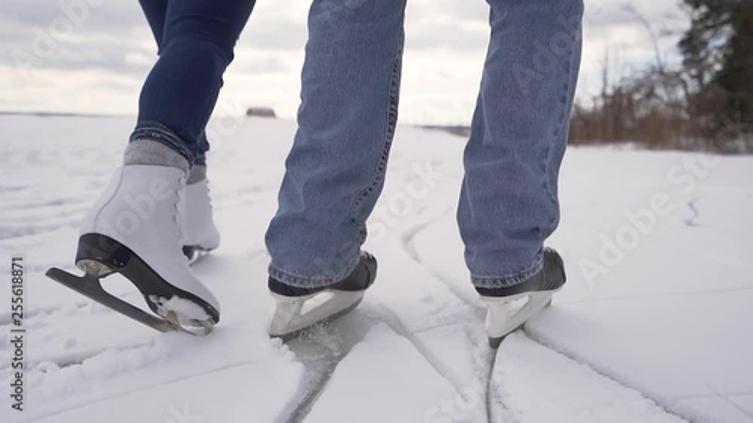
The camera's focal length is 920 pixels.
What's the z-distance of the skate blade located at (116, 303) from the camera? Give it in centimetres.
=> 136 centimeters.
